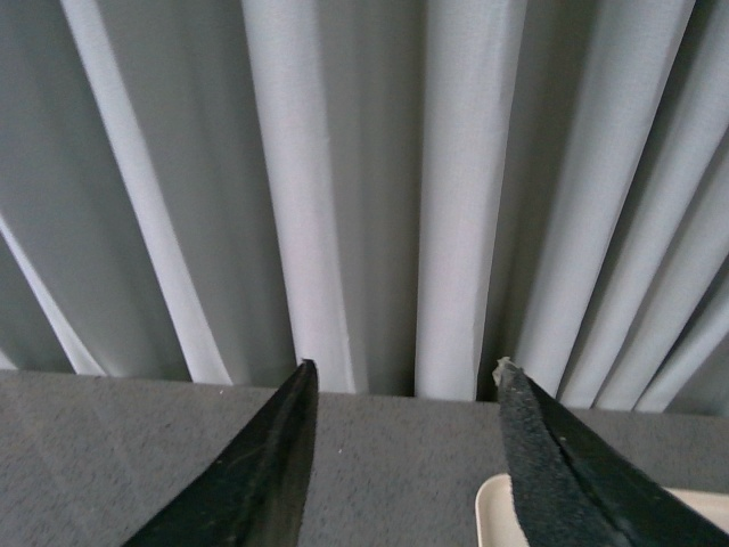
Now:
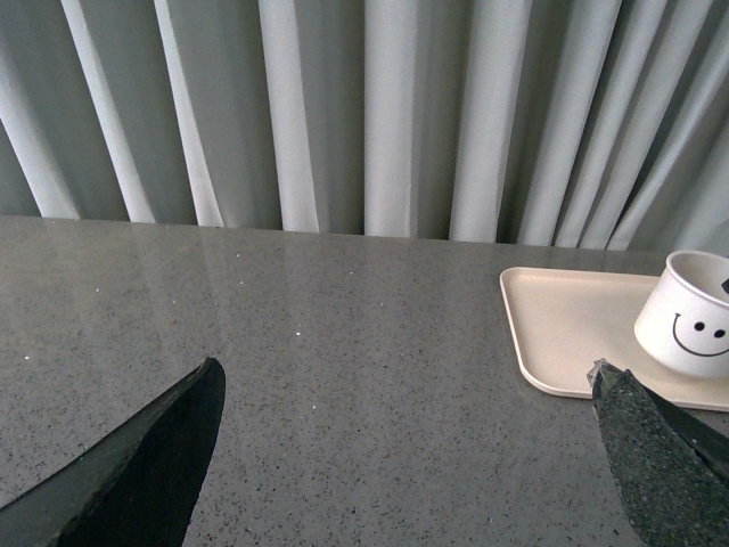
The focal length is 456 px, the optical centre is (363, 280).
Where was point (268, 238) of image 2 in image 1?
[159, 401]
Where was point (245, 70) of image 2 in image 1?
[102, 182]
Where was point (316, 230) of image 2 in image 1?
[227, 383]
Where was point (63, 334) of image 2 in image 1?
out of view
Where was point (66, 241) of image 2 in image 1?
out of view
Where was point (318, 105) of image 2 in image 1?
[205, 233]
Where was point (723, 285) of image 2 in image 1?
out of view
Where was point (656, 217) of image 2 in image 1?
[707, 367]
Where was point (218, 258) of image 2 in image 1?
[75, 447]
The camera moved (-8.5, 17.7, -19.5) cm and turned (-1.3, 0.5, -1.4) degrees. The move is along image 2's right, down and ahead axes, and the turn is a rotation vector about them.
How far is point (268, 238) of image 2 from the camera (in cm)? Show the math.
Match in image 1: (159, 401)
Lens distortion: small
Corrected for the turn = (159, 401) rotated by (1.3, -0.5, 1.4) degrees = (153, 385)
Parallax in y = 385 − 238 = 147 px
Pixels from centre = 385 − 280 = 105 px
Depth = (focal length × move down − pixels from centre × move ahead) ÷ parallax = (456 × 17.7 − 105 × (-19.5)) ÷ 147 = (8071.2 − (-2047.5)) ÷ 147 = 10118.7 ÷ 147 = 68.8 cm
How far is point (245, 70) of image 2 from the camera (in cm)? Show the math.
Match in image 1: (102, 182)
Lens distortion: small
Corrected for the turn = (102, 182) rotated by (1.3, -0.5, 1.4) degrees = (98, 164)
Parallax in x = 98 − 245 = -147 px
Pixels from centre = 98 − 363 = -265 px
Depth = (focal length × move right − pixels from centre × move ahead) ÷ parallax = (456 × (-8.5) − (-265) × (-19.5)) ÷ (-147) = (-3876 − 5167.5) ÷ (-147) = -9043.5 ÷ (-147) = 61.5 cm
